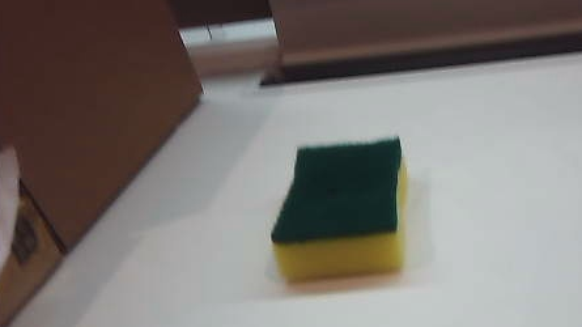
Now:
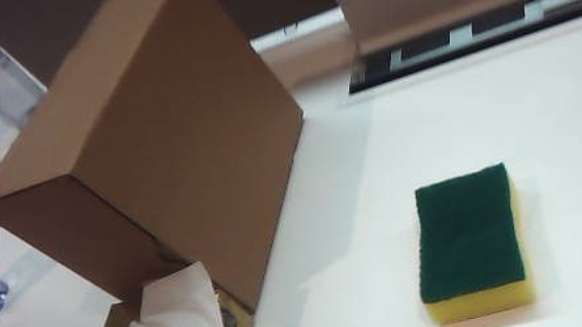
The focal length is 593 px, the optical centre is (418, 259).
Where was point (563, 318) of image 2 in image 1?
[430, 288]
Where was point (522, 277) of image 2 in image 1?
[393, 229]
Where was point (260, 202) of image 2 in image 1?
[120, 142]
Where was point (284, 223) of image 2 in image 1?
[142, 177]
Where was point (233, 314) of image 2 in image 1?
[37, 236]
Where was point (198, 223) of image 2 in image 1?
[28, 115]
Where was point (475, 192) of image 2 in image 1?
[363, 160]
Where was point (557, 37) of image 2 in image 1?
[478, 74]
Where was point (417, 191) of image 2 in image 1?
[301, 151]
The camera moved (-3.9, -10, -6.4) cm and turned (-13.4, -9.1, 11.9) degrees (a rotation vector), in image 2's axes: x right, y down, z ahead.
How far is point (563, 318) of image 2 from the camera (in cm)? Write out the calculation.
Match in image 1: (430, 288)
Lens distortion: small
Corrected for the turn = (430, 288) rotated by (13.4, 9.1, -11.9) degrees = (517, 135)
Disparity in y = 135 - 318 = -183 px
Pixels from centre = 135 - 259 = -124 px
Depth = (focal length × move down - pixels from centre × move ahead) / disparity = (593 × (-10) - (-124) × (-6.4)) / (-183) = (-5930 - 793.6) / (-183) = -6723.6 / (-183) = 36.7 cm
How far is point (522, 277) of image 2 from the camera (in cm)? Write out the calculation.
Match in image 1: (393, 229)
Lens distortion: small
Corrected for the turn = (393, 229) rotated by (13.4, 9.1, -11.9) degrees = (467, 82)
Disparity in y = 82 - 277 = -195 px
Pixels from centre = 82 - 259 = -177 px
Depth = (focal length × move down - pixels from centre × move ahead) / disparity = (593 × (-10) - (-177) × (-6.4)) / (-195) = (-5930 - 1132.8) / (-195) = -7062.8 / (-195) = 36.2 cm
